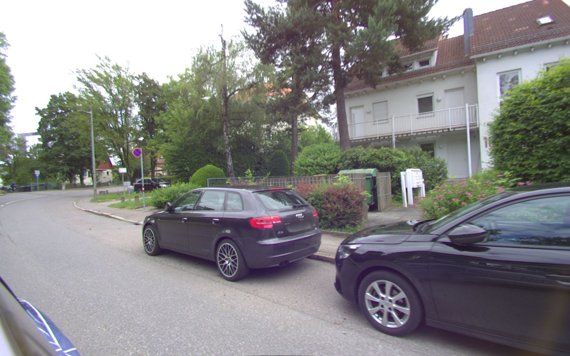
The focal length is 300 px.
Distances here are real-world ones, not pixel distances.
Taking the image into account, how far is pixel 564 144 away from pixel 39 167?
217ft

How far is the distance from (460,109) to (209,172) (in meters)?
14.5

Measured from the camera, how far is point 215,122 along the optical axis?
65.8 ft

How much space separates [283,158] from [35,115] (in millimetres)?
49179

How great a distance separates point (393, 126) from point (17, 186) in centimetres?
6173

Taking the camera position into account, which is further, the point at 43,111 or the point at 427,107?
the point at 43,111

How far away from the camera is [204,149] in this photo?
2049 centimetres

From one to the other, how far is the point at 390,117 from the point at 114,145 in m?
32.9

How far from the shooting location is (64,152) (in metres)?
50.6

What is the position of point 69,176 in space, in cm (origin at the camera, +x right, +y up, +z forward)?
(-3815, 5, 5363)

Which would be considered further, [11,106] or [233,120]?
[11,106]

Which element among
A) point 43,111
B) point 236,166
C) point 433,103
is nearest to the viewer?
point 433,103

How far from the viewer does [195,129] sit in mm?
19280

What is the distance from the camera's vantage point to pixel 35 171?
48.4m

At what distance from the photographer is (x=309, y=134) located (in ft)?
117

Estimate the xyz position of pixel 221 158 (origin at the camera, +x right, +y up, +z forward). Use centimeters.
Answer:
(-428, 129, 2131)

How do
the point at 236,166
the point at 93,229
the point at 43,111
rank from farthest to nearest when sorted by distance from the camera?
the point at 43,111 > the point at 236,166 > the point at 93,229

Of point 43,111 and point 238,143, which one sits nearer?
point 238,143

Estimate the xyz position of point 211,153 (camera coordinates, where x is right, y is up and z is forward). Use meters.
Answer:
(-4.86, 1.58, 20.86)

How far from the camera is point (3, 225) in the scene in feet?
34.8

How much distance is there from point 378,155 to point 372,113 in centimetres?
872

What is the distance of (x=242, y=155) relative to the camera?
2407cm

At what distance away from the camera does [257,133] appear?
23098 millimetres
